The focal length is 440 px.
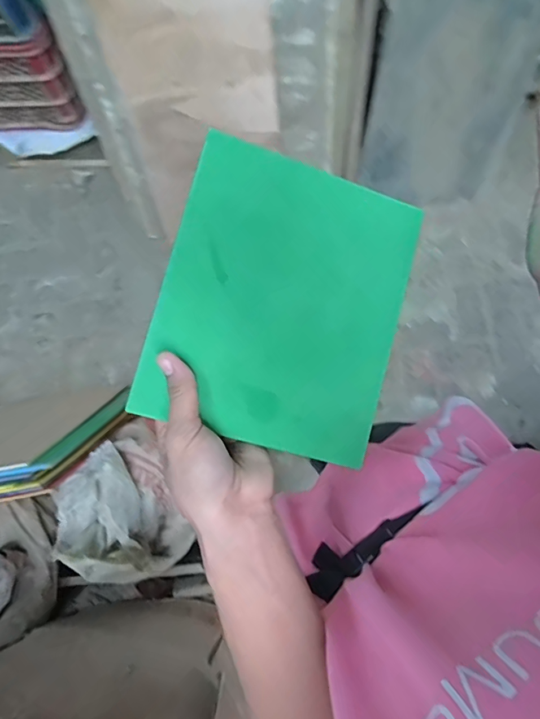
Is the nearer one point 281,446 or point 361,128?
point 281,446

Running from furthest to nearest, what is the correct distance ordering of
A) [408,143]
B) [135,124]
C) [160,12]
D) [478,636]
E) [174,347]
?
1. [408,143]
2. [135,124]
3. [160,12]
4. [174,347]
5. [478,636]

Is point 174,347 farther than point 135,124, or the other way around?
point 135,124

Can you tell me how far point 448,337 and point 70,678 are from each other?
130.3 centimetres

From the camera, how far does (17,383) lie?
1401 millimetres

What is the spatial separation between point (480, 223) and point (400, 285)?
55.22 inches

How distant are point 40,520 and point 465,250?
4.770 feet

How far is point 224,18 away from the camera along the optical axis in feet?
3.450

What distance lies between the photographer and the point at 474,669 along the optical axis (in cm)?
18.7

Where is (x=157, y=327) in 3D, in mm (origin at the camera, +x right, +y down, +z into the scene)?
(-75, -22, 293)

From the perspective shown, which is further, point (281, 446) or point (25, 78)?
point (25, 78)

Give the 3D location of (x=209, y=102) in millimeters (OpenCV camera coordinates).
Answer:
(-165, -698, 1196)

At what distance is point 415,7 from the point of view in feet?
3.464

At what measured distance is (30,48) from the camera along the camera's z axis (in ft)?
3.820

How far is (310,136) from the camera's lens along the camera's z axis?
130.7 centimetres

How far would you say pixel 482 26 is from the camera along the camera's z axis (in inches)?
42.62

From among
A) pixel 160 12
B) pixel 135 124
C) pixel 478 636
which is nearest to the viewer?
pixel 478 636

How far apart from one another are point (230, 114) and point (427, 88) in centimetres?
55.6

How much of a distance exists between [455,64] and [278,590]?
1.371 meters

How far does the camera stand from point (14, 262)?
147.2 cm

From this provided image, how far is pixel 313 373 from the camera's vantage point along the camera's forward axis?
314 mm

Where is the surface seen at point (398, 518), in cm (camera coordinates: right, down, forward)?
(11.8, 14.7, 40.5)

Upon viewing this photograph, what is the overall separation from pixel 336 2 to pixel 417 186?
59.1 centimetres
